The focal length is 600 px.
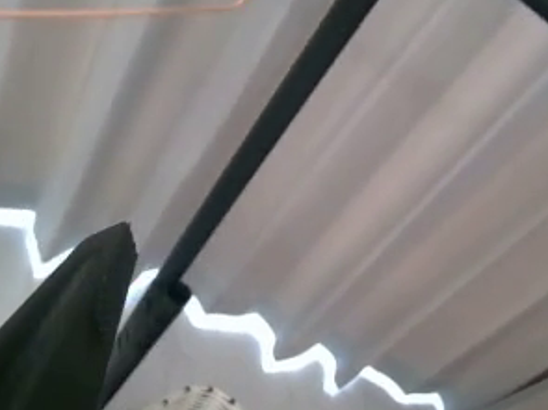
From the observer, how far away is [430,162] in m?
1.137

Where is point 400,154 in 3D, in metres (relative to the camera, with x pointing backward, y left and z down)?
(-1.149, -0.242, -0.095)

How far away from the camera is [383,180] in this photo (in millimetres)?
1188

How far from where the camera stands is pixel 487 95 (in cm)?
104.1

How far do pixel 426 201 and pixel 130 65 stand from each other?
23.85 inches

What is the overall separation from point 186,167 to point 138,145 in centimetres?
10.3

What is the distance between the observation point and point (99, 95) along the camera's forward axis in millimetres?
1138

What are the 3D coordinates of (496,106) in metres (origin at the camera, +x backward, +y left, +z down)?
(-1.047, -0.392, -0.172)

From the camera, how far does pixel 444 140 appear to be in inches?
43.54

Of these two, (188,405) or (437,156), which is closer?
(188,405)

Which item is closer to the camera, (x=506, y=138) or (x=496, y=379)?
(x=506, y=138)

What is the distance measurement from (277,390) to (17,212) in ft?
2.378

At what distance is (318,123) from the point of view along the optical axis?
3.698ft

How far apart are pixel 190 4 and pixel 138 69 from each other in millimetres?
156

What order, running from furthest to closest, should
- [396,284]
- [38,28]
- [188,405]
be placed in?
1. [396,284]
2. [38,28]
3. [188,405]

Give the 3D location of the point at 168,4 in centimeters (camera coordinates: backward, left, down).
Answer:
(-102.2, 17.1, -32.5)

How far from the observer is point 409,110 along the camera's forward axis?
1089 millimetres

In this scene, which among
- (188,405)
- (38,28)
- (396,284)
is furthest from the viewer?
(396,284)

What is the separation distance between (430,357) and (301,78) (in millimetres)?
1257

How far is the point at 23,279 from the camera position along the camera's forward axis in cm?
129.3

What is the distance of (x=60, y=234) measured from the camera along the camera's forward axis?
131.5 centimetres

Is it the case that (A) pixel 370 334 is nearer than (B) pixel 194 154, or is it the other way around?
(B) pixel 194 154

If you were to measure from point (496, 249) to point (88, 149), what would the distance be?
85.5 centimetres
